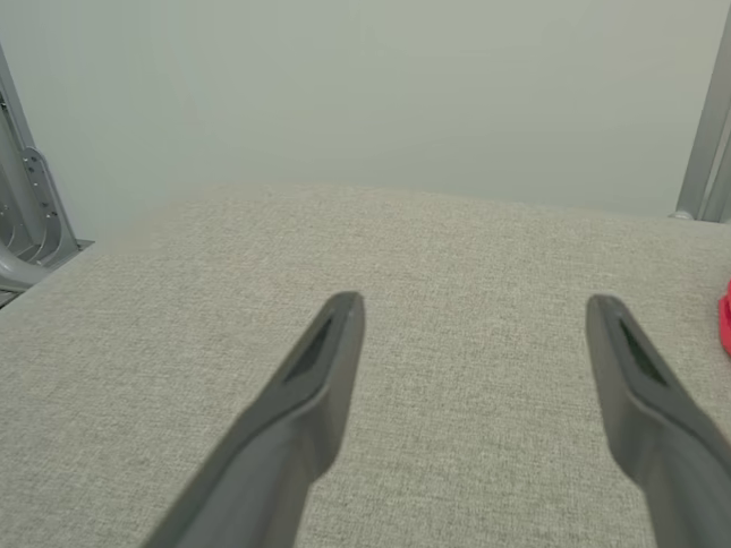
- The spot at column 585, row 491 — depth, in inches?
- 8.4 in.
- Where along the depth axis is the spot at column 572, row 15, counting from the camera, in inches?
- 24.5 in.
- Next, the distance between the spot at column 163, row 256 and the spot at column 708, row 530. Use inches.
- 15.5 in.
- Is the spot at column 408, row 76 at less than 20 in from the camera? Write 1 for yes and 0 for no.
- 0
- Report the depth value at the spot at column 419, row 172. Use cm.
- 78.9 cm.
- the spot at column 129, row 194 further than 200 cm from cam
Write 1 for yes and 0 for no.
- 0
